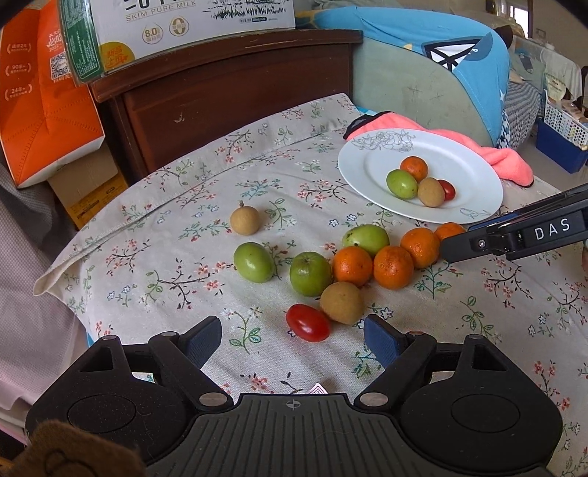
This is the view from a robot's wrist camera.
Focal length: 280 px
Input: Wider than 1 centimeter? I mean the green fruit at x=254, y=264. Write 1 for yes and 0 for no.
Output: 1
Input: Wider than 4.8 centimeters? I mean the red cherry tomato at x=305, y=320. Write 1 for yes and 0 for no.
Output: 0
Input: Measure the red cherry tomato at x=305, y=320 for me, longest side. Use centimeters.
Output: 3.0
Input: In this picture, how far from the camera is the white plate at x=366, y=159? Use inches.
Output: 12.2
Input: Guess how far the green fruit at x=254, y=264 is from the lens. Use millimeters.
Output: 197
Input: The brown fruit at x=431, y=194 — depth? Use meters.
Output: 0.235
